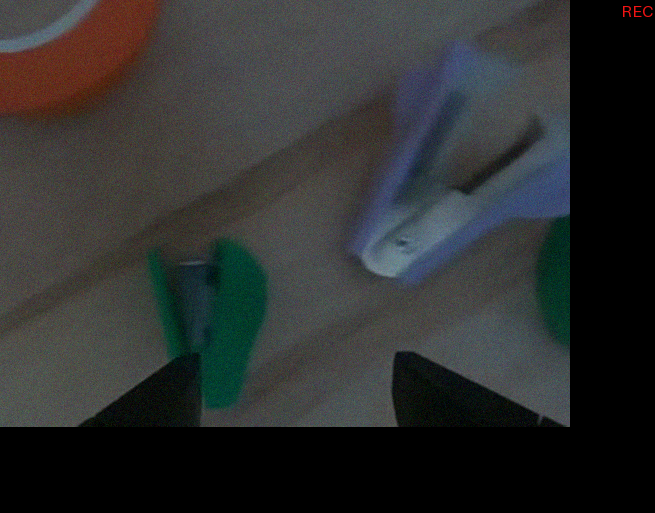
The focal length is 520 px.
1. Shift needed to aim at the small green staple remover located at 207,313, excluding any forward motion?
Left 0.8 in, up 0.3 in.
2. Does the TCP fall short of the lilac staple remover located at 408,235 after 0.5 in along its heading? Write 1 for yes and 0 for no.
1
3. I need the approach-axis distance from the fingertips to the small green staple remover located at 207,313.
About 0.4 in.
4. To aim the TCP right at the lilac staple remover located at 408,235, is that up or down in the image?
Up.
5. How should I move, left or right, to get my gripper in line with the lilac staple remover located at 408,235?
Right.
